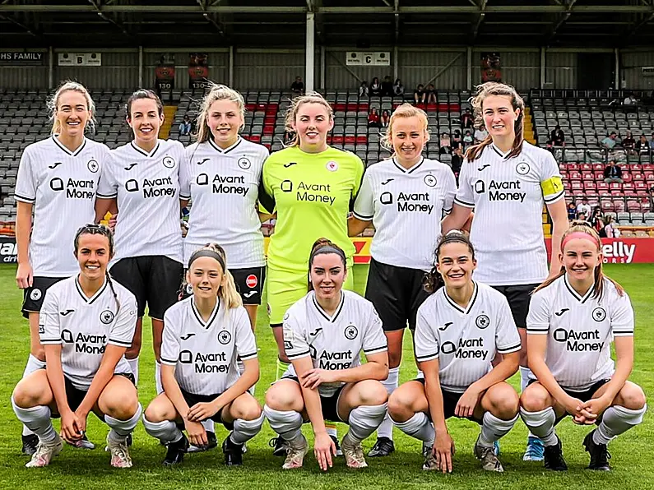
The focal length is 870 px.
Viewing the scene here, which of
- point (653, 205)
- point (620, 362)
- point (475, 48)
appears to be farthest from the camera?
point (475, 48)

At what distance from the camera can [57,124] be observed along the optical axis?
4.20 meters

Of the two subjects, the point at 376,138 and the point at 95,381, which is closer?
the point at 95,381

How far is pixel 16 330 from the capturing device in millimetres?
8227

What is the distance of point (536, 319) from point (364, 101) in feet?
70.6

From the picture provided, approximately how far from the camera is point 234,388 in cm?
372

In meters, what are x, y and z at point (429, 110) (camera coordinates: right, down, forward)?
(2.81, -3.71, 24.11)

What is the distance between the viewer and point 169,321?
12.5 ft

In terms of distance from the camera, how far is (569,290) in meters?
3.79

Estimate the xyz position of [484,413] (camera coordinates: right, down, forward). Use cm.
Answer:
(67, 71, 368)

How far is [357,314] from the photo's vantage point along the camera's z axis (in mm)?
3820

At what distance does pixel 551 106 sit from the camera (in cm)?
2448

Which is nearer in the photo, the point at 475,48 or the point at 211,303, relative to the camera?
the point at 211,303

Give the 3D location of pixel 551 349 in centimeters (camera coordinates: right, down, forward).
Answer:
(97, 45, 379)

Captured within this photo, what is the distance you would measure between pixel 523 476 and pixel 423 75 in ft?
78.7

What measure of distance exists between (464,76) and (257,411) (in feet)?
79.0

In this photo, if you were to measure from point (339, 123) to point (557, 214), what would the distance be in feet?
64.8

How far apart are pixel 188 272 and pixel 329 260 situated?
614mm

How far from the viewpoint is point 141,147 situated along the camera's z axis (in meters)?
4.24

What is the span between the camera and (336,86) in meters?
26.7

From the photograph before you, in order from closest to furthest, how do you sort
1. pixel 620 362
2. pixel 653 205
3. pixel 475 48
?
pixel 620 362 < pixel 653 205 < pixel 475 48

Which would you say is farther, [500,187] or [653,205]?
[653,205]

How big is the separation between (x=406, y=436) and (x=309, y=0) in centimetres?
1683
